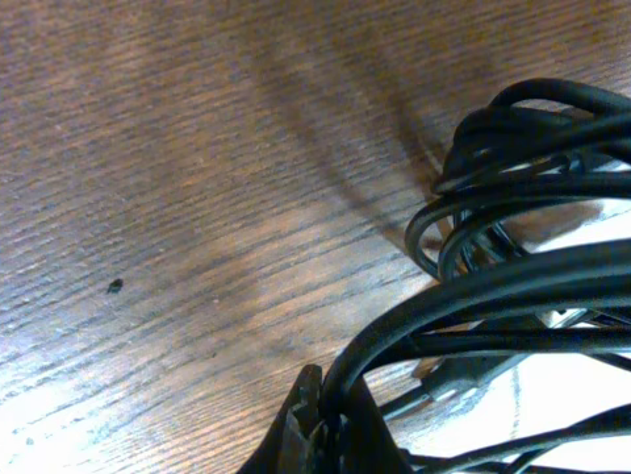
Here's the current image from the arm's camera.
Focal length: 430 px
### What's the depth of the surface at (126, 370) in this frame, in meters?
0.109 m.

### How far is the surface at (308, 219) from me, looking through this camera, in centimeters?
10.8 cm.

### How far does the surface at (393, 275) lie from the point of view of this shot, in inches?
4.7 in.

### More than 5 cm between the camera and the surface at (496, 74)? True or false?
True.

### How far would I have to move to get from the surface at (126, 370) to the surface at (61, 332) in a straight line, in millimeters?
18 mm.

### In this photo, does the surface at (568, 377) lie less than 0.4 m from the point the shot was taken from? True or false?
True.

